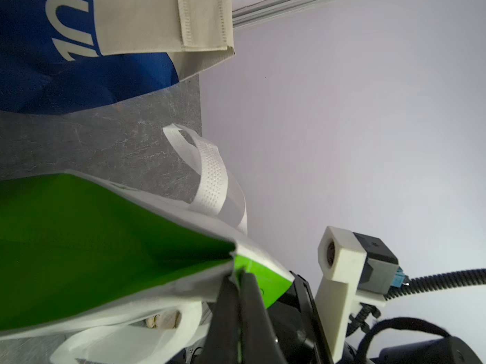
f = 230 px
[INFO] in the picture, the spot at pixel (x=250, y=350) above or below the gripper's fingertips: Below
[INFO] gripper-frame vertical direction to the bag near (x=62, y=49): Up
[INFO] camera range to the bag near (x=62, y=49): 153 millimeters
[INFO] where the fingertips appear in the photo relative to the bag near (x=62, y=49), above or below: Below
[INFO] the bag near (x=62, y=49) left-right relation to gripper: Left
